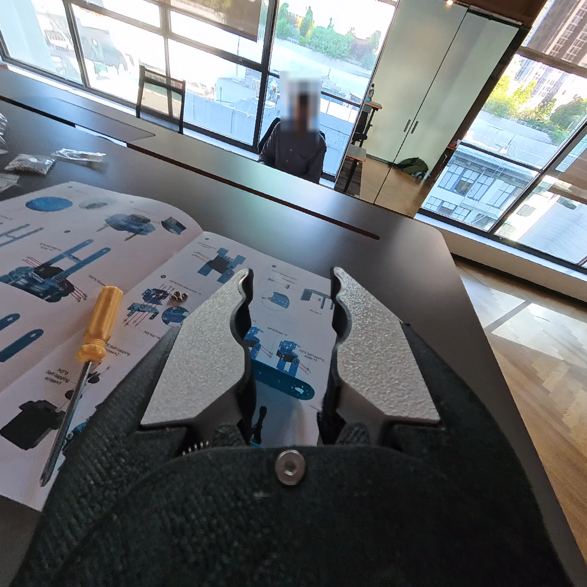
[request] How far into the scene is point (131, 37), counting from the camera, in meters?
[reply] About 2.98 metres from the camera.
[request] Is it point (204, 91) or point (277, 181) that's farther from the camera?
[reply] It's point (204, 91).
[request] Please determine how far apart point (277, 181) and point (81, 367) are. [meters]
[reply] About 0.50 metres.
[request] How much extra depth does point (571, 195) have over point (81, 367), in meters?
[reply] By about 2.47 metres.
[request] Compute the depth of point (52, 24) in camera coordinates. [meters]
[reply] Maybe 3.10 metres.
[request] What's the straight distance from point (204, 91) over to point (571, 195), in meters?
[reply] They're about 4.37 metres apart.
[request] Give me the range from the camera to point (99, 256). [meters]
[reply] It's about 0.25 metres away.
